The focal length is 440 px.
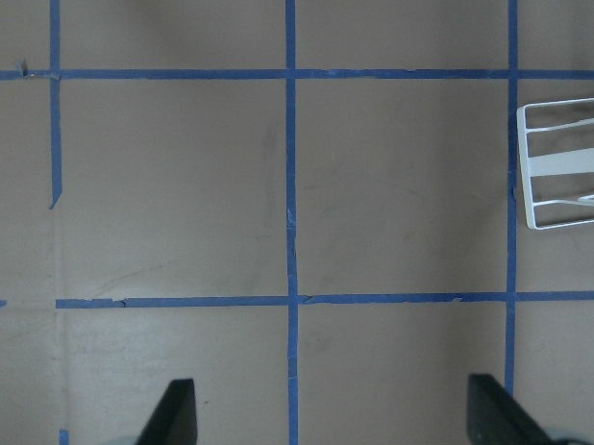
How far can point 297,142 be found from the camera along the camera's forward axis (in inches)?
18.64

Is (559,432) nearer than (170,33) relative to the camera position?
No

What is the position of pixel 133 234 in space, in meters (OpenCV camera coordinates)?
(-0.174, 0.013, 0.473)

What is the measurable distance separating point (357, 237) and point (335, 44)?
207mm

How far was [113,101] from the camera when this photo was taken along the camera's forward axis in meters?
0.47

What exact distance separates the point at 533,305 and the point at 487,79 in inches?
9.96

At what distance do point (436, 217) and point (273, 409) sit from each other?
0.28 m

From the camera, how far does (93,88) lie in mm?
464

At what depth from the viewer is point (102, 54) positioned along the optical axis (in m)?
0.46

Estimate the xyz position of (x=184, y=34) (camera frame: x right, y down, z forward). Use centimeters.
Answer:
(-11.8, -19.7, 46.5)

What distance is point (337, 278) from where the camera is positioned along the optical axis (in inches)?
18.97

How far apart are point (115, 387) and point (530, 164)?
50.3 cm

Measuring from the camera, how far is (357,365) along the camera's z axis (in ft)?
1.60

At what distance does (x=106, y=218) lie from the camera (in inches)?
18.54

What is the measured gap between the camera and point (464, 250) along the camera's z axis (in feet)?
1.59

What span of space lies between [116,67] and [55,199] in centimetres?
15.3

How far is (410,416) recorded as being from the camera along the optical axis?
0.49 metres

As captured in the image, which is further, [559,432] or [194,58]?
[559,432]

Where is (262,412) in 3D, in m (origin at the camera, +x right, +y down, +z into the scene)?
(-0.037, 0.208, 0.486)

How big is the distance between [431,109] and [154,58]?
298 millimetres
